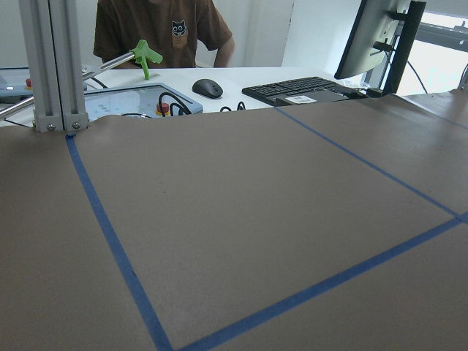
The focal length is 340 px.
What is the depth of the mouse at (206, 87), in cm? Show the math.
True span ~ 9.0 cm
Edge pixels: (194, 83), (222, 93)
Span in the image = sqrt((222 - 194)**2 + (93 - 83)**2) = 30 px
Depth = focal length * true span / span in the image = 340 * 9.0 / 30 = 102.0 cm
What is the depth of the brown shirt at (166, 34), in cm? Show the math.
True span ~ 58.3 cm
Edge pixels: (95, 34), (231, 34)
Span in the image = 231 - 95 = 136 px
Depth = focal length * true span / span in the image = 340 * 58.3 / 136 = 145.8 cm
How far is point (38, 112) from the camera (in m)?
0.455
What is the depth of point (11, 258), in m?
0.279
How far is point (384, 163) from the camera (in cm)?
54.3
